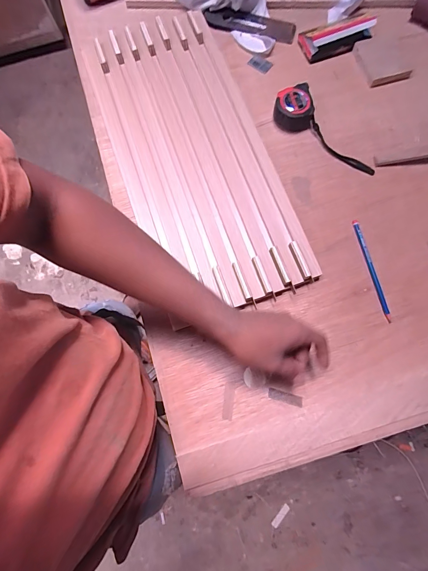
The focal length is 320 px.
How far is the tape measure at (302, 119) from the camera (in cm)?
56.1
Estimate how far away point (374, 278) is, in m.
0.516
